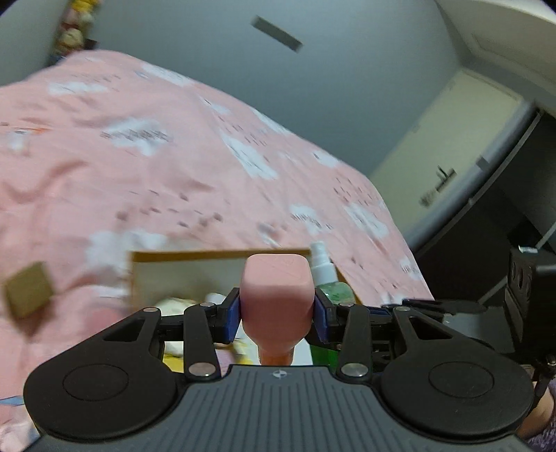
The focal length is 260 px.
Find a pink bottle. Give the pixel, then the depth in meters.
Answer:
(276,296), 0.120 meters

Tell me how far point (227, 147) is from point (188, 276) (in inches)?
16.61

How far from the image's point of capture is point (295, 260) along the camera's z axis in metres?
0.138

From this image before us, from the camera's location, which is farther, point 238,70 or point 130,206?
point 238,70

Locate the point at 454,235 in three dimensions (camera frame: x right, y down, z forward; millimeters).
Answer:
(1480, 39, 1823)

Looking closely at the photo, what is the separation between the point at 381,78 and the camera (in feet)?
6.295

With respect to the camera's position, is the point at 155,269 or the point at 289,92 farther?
the point at 289,92

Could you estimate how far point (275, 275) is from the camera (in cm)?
12.8

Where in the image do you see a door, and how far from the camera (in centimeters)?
(448, 173), 189.0 centimeters

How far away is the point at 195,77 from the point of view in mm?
1677

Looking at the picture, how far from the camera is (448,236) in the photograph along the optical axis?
1871 mm

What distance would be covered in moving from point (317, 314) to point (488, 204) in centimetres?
225.6

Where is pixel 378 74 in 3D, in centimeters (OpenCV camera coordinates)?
(90.2, -141.5, 189.1)

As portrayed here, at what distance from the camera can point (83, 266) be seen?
9.79 inches

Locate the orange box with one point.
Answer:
(195, 256)

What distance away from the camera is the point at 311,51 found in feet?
5.579

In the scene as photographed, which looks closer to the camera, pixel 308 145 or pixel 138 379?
pixel 138 379

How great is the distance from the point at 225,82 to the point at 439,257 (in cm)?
227.8

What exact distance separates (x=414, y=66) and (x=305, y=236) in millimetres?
2318

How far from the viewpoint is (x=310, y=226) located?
28.31 inches

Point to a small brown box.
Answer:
[27,294]
